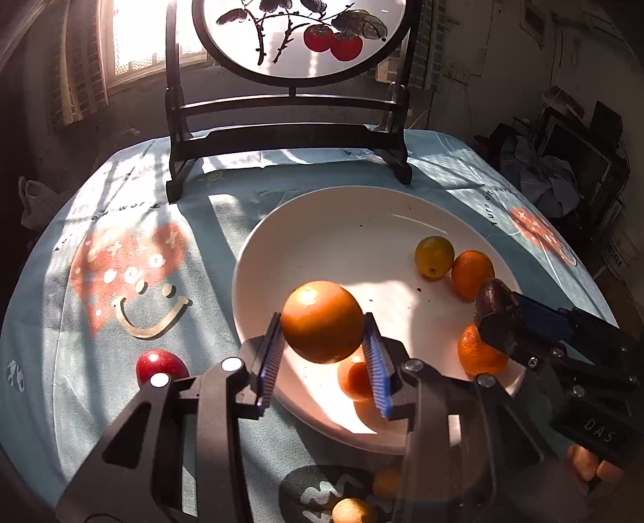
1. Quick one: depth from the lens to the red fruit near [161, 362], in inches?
4.7 in
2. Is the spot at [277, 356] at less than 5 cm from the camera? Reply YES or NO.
NO
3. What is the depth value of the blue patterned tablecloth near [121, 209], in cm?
25.3 cm
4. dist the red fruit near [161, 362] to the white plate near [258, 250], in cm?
11.4 cm
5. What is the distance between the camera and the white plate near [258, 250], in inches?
7.6 in
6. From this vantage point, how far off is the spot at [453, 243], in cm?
25.0 cm
